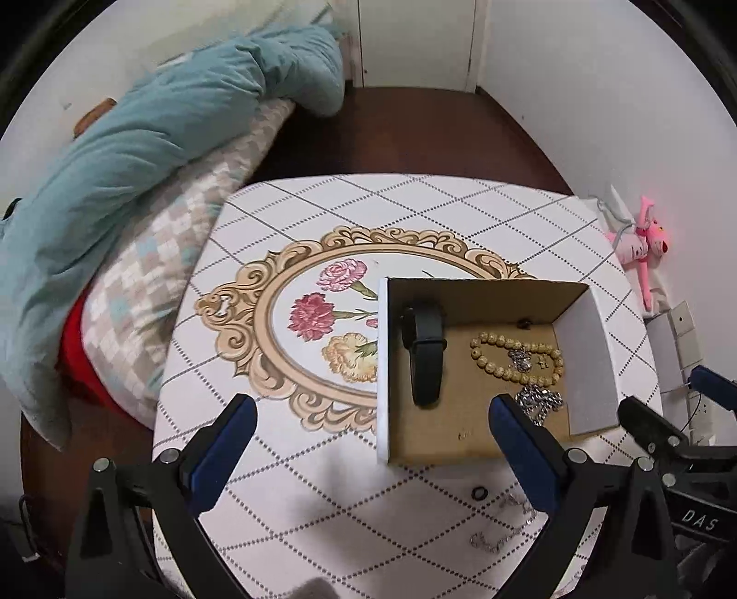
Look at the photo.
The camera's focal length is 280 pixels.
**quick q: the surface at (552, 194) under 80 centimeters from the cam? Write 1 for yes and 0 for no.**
1

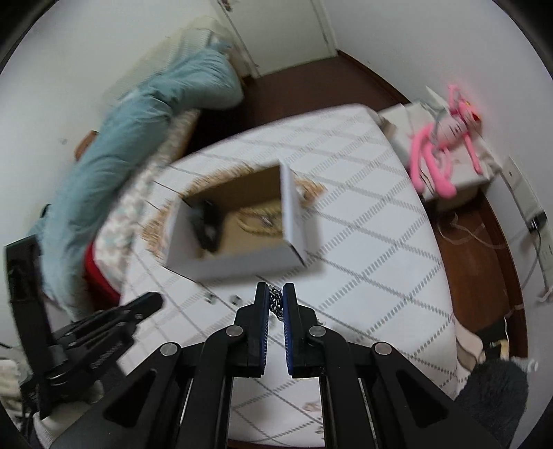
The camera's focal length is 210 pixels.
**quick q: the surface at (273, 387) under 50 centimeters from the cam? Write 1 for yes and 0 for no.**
1

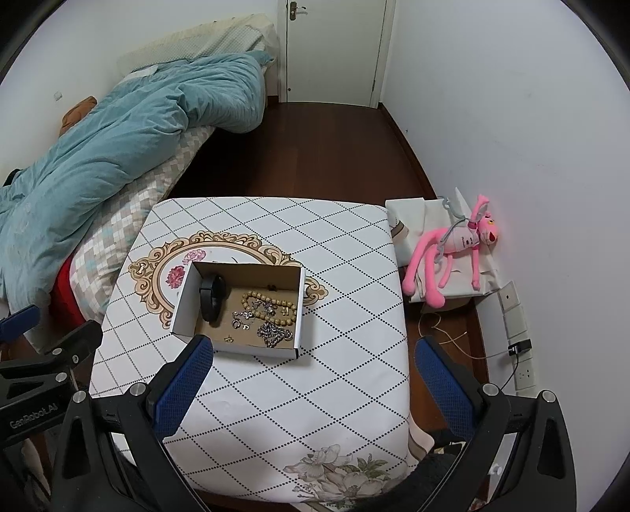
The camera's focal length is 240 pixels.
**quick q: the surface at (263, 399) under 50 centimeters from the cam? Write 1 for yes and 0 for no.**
1

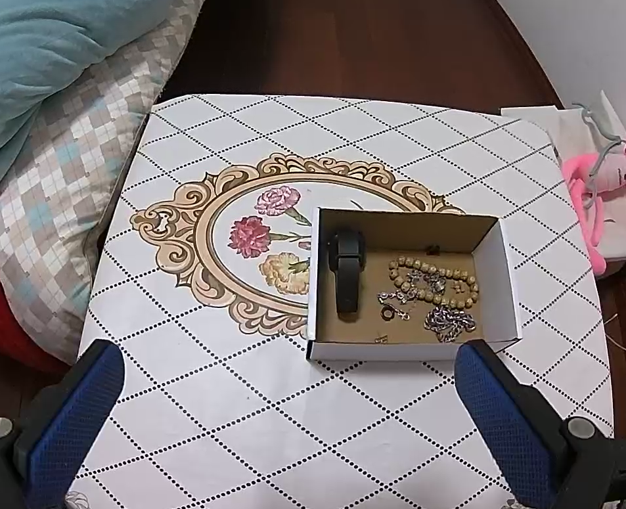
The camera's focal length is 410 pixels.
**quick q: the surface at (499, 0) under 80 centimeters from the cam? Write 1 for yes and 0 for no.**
0

